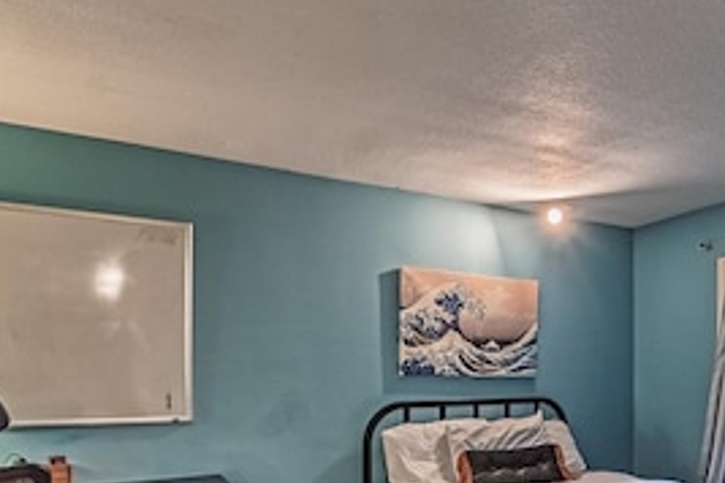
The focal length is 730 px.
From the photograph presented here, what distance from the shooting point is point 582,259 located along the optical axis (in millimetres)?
4844

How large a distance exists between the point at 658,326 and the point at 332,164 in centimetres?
246

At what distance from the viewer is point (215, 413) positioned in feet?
12.5

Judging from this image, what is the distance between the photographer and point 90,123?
3.65 meters

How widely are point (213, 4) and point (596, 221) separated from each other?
3.15m

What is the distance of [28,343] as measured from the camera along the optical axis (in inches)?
141

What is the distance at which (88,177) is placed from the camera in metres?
3.82

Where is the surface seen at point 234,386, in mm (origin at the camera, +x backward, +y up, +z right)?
(-3872, -761, -614)

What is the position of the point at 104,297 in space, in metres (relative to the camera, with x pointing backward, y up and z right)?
(-3.73, -0.30, -1.14)

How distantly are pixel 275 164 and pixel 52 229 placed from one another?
1.05m

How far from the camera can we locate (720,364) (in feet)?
13.1

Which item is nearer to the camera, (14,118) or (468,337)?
(14,118)

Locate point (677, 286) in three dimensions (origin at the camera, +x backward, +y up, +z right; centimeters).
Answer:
(-457, -28, 211)

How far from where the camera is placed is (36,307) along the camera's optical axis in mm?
3642

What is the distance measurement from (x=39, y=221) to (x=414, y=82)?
1858 millimetres

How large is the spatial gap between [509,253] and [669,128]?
165 cm

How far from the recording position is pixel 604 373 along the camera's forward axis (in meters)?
4.78

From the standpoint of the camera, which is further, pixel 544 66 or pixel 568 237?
pixel 568 237

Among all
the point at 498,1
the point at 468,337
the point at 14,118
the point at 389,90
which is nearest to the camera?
the point at 498,1

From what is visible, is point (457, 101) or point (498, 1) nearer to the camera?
point (498, 1)

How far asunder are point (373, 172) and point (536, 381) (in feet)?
5.58

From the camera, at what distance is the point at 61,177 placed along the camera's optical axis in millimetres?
3778

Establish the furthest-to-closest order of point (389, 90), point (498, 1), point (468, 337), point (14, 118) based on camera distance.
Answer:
point (468, 337)
point (14, 118)
point (389, 90)
point (498, 1)
